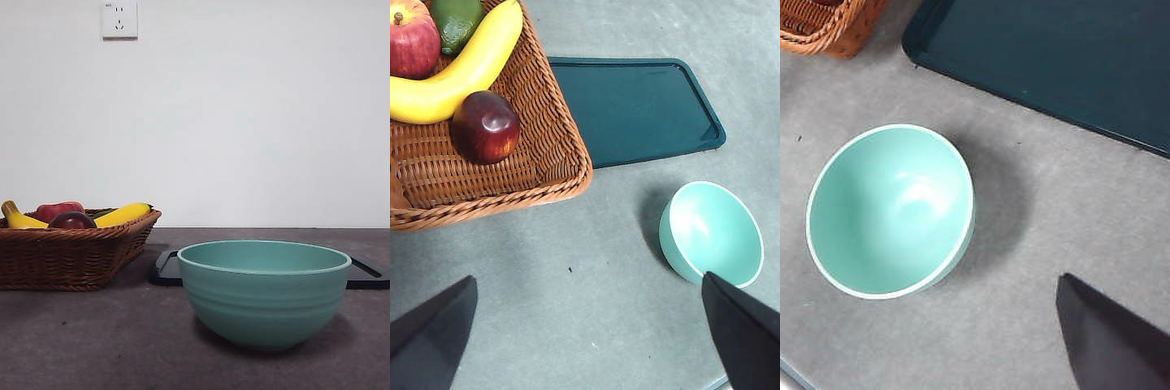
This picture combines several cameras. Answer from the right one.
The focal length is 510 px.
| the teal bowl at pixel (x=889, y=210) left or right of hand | Left. |
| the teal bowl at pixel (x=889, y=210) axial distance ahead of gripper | 252mm. |
